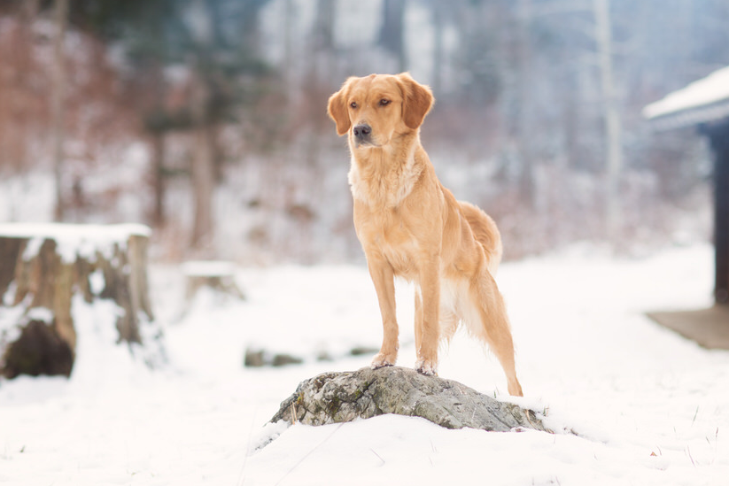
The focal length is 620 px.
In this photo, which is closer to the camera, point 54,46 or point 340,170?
point 54,46

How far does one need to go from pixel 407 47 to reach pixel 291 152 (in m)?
10.4

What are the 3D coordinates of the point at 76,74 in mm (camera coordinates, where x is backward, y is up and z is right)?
(-18113, 4851, -8273)

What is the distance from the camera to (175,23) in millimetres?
14567

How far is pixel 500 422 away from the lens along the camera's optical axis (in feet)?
9.56

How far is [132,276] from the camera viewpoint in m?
5.47

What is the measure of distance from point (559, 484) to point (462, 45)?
2253cm

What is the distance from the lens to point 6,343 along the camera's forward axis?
5015mm

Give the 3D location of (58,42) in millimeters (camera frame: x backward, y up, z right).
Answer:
(-14099, 4491, -6838)

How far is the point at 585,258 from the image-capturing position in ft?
48.5

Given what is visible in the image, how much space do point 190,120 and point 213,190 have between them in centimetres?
191

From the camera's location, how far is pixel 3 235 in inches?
199

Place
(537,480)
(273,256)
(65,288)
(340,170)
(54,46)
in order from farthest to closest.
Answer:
(340,170) > (54,46) > (273,256) > (65,288) > (537,480)

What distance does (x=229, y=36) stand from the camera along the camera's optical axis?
14.7 m

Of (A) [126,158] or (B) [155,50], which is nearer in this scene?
(B) [155,50]

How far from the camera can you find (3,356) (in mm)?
5003

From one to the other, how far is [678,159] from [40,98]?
20219 millimetres

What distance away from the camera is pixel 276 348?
21.2 feet

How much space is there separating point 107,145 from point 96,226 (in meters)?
13.6

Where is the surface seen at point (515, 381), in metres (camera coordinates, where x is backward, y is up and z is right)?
(-3.33, -0.75, 0.82)

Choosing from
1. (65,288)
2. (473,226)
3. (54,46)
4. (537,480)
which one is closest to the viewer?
(537,480)

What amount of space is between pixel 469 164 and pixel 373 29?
11225mm

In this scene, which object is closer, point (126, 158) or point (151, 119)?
point (151, 119)
